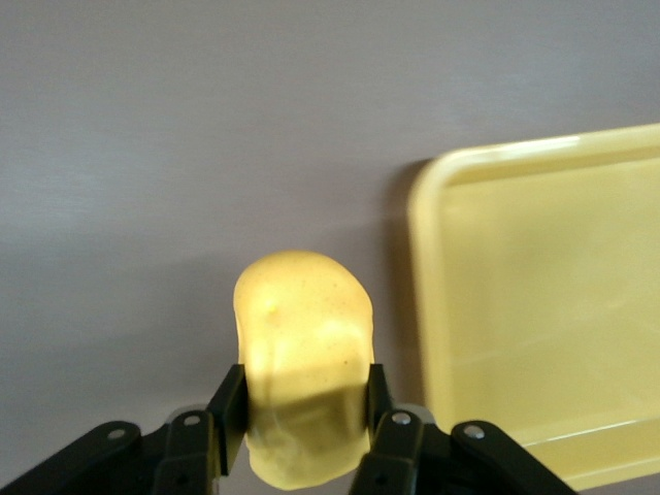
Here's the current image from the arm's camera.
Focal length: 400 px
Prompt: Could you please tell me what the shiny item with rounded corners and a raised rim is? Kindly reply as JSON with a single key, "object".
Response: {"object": "tray"}

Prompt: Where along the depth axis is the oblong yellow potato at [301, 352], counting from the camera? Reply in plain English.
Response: Around 13.8 centimetres.

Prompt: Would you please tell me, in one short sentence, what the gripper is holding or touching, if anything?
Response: The gripper is holding an oblong yellow object that looks like a potato.

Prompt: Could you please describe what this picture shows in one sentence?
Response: A black two-fingered gripper holds an oblong, yellow, potato-like object above a plain grey surface, with a pale yellow tray to the right.

